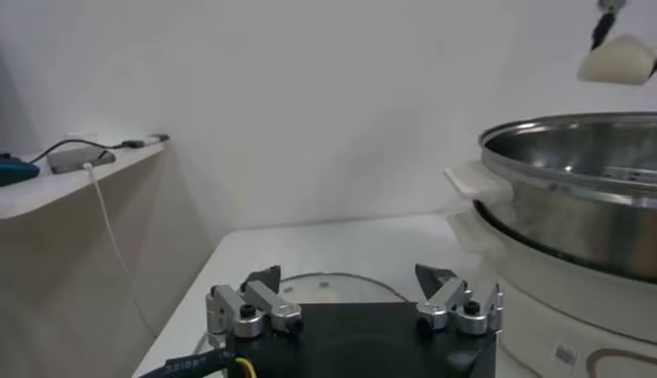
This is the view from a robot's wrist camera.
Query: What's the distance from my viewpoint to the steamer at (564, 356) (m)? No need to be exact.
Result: I'd estimate 0.30 meters.
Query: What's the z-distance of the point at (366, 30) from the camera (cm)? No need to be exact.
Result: That's 60 centimeters.
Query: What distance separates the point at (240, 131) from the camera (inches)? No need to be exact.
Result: Looks like 26 inches.
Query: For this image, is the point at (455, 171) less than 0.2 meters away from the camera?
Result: no
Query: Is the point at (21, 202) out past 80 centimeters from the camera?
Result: no
